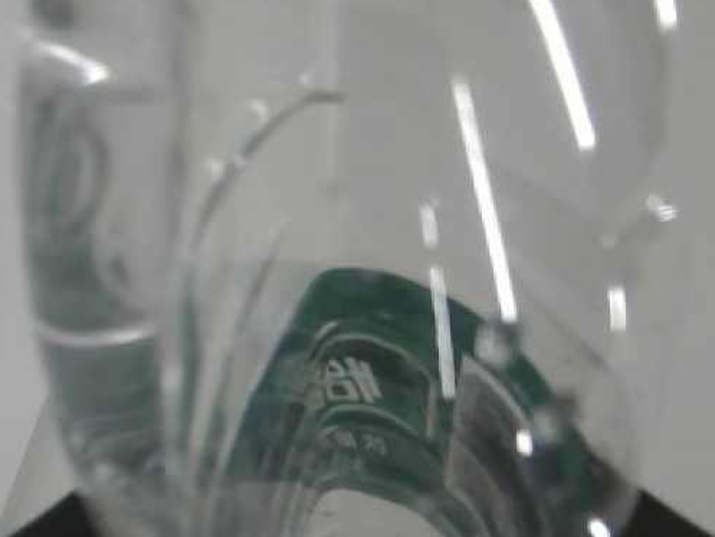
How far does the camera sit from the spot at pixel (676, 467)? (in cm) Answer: 36.4 centimeters from the camera.
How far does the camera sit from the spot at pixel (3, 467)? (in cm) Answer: 47.2 centimeters from the camera.
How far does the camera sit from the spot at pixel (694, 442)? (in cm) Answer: 36.2 centimeters from the camera.
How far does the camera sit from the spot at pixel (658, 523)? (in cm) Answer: 7.8 centimeters from the camera.
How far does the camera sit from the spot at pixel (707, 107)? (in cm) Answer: 36.3 centimeters from the camera.
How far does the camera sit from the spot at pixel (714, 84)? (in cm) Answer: 36.2 centimeters from the camera.
